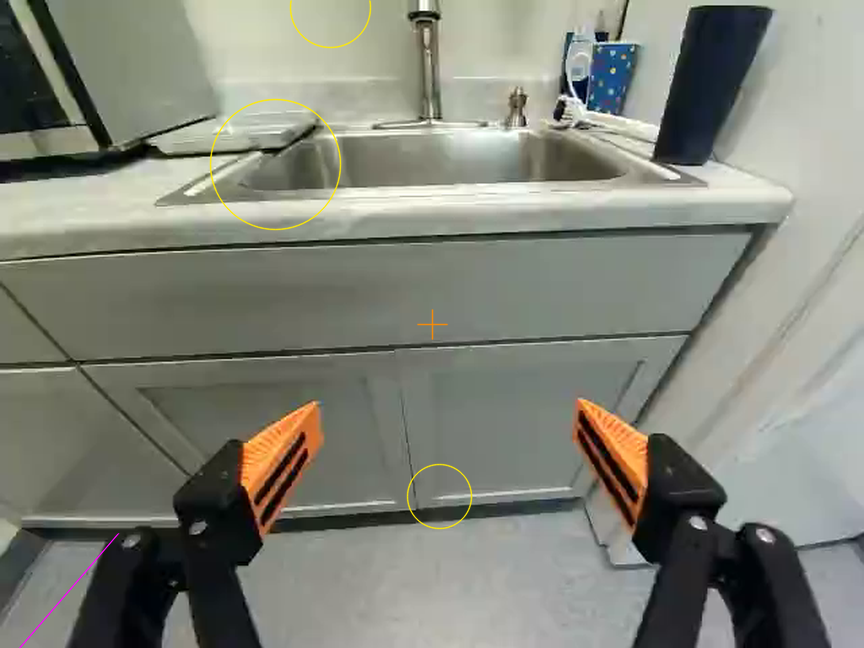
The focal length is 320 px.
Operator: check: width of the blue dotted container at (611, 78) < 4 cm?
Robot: no
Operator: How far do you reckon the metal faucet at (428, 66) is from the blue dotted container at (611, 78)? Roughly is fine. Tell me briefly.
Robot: About 37 cm, straight-line.
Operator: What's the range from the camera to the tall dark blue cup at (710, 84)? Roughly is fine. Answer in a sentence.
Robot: It's roughly 38 cm from the lens.
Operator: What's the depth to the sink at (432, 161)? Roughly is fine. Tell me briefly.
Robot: Depth: 73 cm.
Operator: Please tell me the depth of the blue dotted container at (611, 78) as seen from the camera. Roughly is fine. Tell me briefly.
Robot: Maybe 63 cm.
